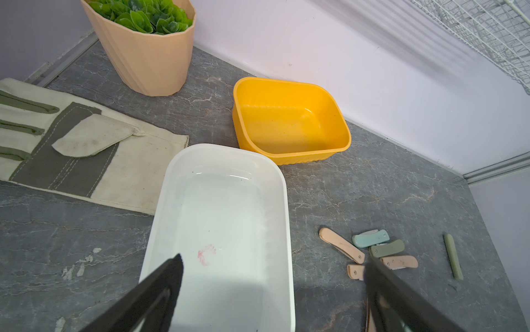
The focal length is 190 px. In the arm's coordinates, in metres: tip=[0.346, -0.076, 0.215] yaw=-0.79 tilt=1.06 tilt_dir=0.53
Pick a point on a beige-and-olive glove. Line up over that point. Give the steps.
Beige-and-olive glove: pixel (86, 150)
Spot straight below the gripper: (208, 278)
Offset right in the image ≈ -0.184 m
Offset up in the image ≈ 0.138 m
Image right, in the arm's axes = (cos(yaw), sin(yaw)) = (cos(-0.79), sin(-0.79)) = (0.704, -0.710)
Image up, in the arm's axes = (-sin(yaw), cos(yaw)) = (0.710, 0.704)
Move = offset right * image right + offset up * image up = -0.184 * (0.704, -0.710) + 0.138 * (0.710, 0.704) = (-0.032, 0.228) m
Target = tip + move = (0.346, -0.076) + (-0.032, 0.228) = (0.314, 0.152) m
Distance to move = sqrt((-0.032)^2 + 0.228^2) = 0.230 m
Lined up already (within 0.02 m)? 0.230 >= 0.02, so no
